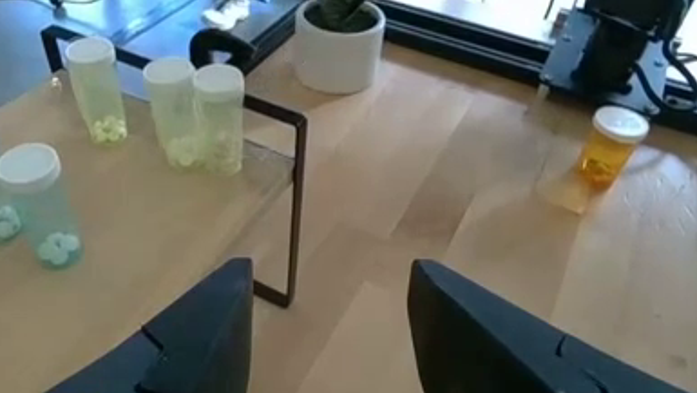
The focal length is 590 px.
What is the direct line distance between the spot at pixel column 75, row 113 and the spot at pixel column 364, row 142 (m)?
0.320
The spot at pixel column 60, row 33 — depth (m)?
0.383
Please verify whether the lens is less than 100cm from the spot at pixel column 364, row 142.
Yes
